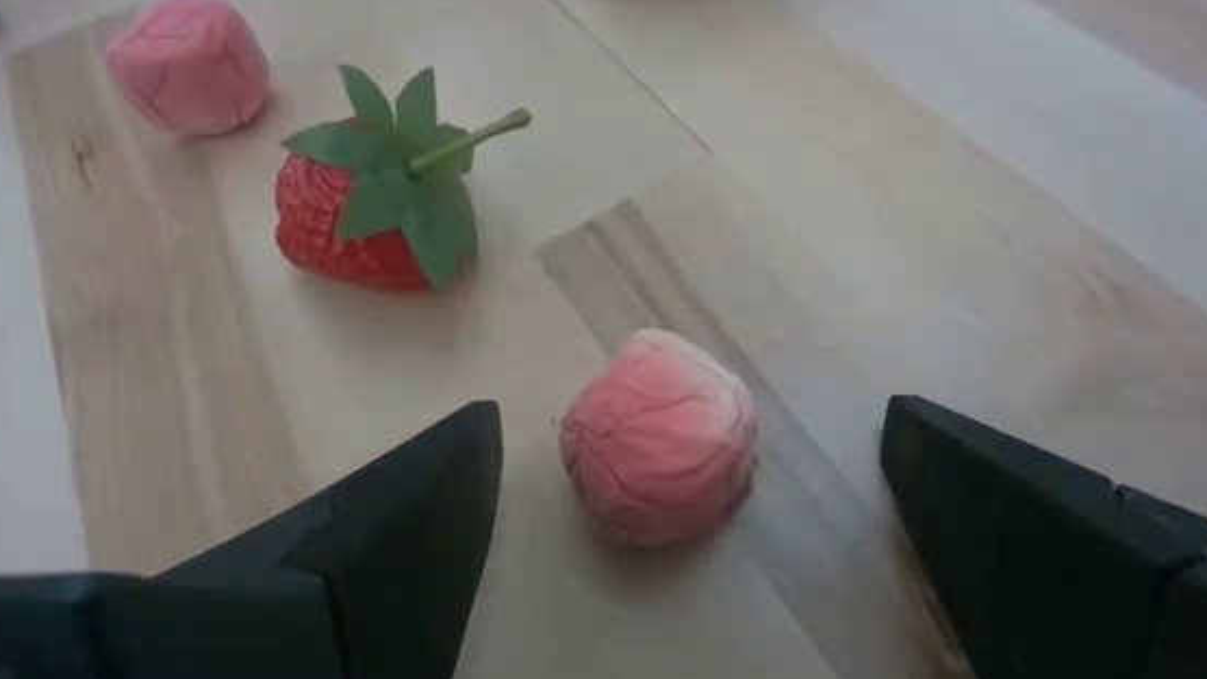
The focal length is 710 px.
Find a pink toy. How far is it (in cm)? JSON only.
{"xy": [189, 61], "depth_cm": 15.0}
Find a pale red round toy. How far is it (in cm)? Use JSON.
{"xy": [661, 437], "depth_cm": 9.6}
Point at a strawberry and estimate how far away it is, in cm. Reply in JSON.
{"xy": [378, 215], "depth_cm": 11.9}
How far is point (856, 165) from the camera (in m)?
0.145
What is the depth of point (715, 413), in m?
0.097
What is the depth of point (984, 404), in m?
0.116
